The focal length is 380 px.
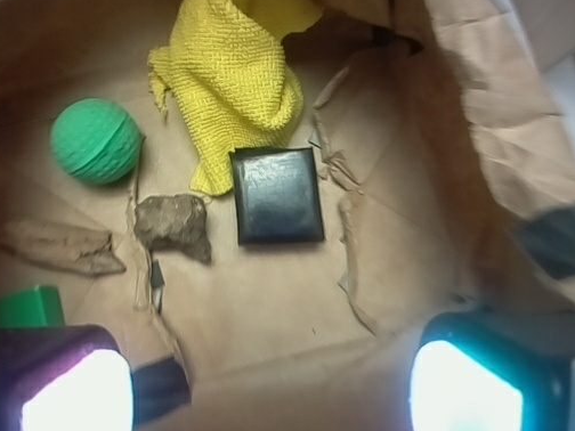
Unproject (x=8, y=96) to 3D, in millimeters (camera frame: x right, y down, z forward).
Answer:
(-149, -64, 184)

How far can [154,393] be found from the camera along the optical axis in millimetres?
179

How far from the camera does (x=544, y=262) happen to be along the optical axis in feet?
0.344

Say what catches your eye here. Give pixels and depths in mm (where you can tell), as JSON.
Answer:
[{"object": "yellow cloth", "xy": [231, 66], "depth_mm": 165}, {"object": "paper bag", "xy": [459, 112]}]

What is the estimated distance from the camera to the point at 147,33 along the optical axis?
0.192 m

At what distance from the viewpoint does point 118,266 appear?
180 millimetres

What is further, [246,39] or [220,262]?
[220,262]

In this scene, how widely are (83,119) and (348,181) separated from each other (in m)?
0.133

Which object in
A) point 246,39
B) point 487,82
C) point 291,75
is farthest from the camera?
point 291,75

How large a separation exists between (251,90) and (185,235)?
0.072 metres

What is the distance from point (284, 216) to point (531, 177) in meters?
0.100

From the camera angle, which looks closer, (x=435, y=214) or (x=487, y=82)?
(x=487, y=82)

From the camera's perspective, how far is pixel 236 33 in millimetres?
157

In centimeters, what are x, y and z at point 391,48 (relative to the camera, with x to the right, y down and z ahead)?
(5.6, -8.9, 20.1)

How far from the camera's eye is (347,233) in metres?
0.201

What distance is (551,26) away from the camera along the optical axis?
0.199 metres

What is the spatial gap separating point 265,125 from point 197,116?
1.32 inches

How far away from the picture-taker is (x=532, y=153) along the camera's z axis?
0.110m
